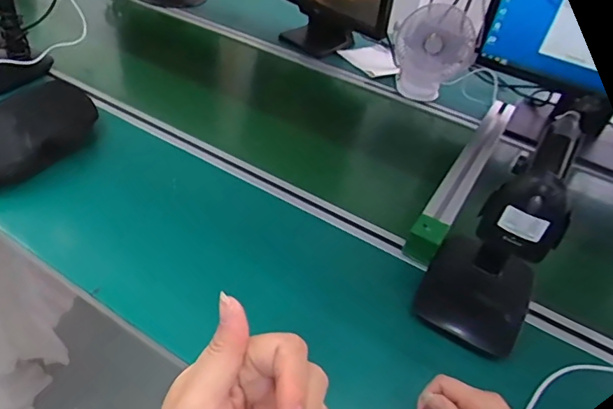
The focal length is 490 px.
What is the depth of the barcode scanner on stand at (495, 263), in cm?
54.2
